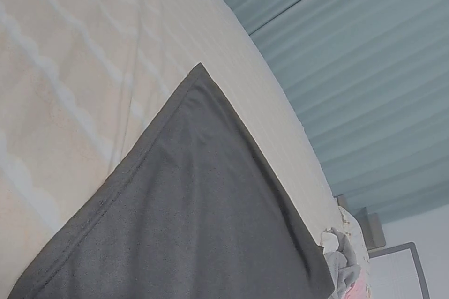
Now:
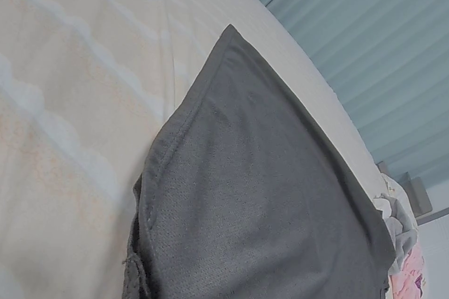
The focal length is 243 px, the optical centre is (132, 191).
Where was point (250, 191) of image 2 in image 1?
[181, 228]
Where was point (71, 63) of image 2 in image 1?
[35, 107]
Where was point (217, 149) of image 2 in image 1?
[156, 190]
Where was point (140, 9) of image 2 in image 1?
[112, 46]
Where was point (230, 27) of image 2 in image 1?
[199, 66]
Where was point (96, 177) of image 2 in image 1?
[42, 213]
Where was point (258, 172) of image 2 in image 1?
[193, 211]
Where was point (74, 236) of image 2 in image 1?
[19, 260]
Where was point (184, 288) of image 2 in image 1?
out of view
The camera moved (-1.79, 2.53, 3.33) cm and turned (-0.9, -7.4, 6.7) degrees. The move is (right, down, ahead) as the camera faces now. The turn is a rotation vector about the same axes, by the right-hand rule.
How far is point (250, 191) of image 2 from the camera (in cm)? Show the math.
In image 1: (181, 228)
Lens distortion: too large to triangulate
Depth ≈ 19.3 cm
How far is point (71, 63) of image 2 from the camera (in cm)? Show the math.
In image 1: (35, 107)
Lens distortion: too large to triangulate
Depth ≈ 14.7 cm
